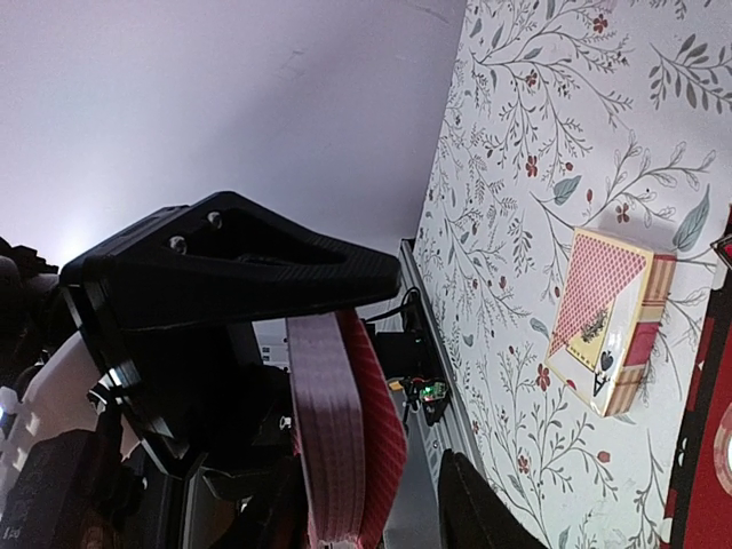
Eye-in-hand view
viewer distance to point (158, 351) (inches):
4.5
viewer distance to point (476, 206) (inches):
15.3
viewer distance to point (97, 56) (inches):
16.3
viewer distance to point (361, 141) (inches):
22.4
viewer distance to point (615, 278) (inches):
6.8
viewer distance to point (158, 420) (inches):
4.4
